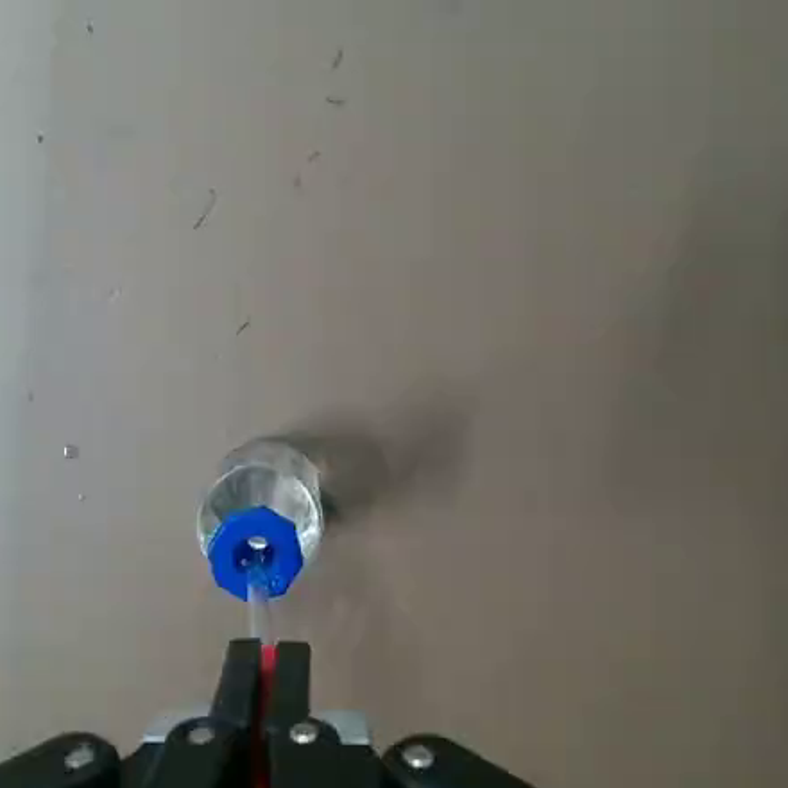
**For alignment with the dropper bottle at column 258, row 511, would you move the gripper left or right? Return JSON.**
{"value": "left"}

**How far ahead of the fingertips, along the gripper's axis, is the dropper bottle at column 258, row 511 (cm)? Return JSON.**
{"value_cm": 11.0}

